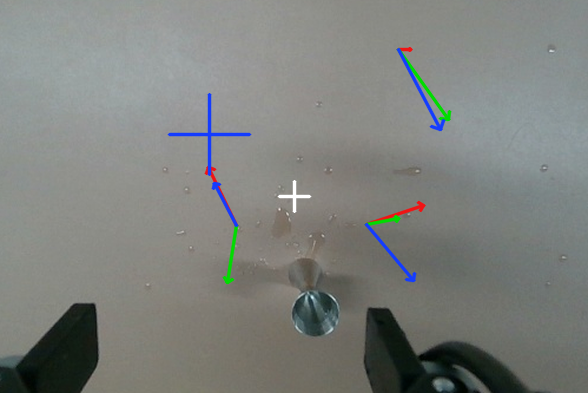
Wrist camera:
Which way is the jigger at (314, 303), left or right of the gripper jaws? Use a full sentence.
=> Aligning the TCP with the jigger at (314, 303) requires a shift to the right.
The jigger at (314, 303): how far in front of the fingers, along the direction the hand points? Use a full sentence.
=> Projected onto the approach axis, the distance from the fingertips to the jigger at (314, 303) comes to 29.8cm.
